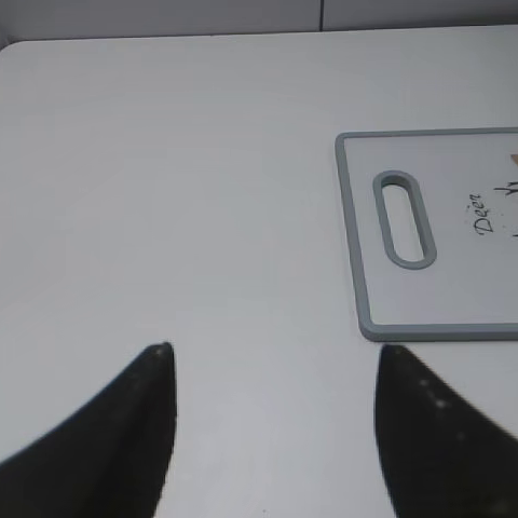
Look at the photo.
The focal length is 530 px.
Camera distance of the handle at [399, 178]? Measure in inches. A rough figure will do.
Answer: Roughly 19 in.
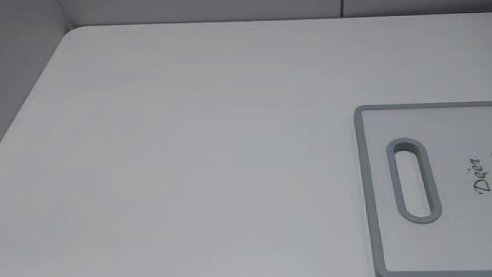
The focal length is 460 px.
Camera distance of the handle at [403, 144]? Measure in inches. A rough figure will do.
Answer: Roughly 19 in.
